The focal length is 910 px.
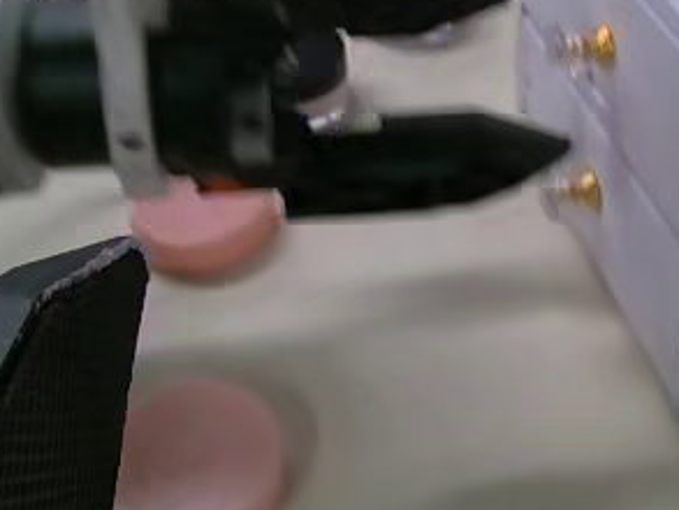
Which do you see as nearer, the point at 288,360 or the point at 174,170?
the point at 174,170

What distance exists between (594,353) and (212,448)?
0.123 metres

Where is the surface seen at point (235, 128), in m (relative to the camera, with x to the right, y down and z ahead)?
(-0.025, -0.031, 0.221)

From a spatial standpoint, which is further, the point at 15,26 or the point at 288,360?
the point at 288,360

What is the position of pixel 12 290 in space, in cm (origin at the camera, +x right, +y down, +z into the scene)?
(-2.7, 0.3, 7.7)

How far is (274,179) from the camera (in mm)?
228

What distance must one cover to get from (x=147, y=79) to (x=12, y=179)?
0.051 meters

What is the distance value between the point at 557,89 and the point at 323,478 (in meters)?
0.149

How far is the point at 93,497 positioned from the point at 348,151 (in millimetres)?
150

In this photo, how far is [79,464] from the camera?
81 millimetres

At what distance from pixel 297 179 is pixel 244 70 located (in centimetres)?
3.0

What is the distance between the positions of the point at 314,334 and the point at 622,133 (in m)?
0.120

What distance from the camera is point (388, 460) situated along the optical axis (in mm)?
272

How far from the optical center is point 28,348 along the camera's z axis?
7.1 centimetres

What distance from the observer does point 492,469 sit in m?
0.266

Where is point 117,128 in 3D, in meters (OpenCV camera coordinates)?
(-0.055, -0.031, 0.223)

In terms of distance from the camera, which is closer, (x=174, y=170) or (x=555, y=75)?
(x=174, y=170)

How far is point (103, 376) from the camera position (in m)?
0.087

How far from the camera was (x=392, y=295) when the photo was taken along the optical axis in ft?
1.040

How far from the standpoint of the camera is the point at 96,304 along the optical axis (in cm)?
8.4

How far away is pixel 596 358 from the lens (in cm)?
29.0
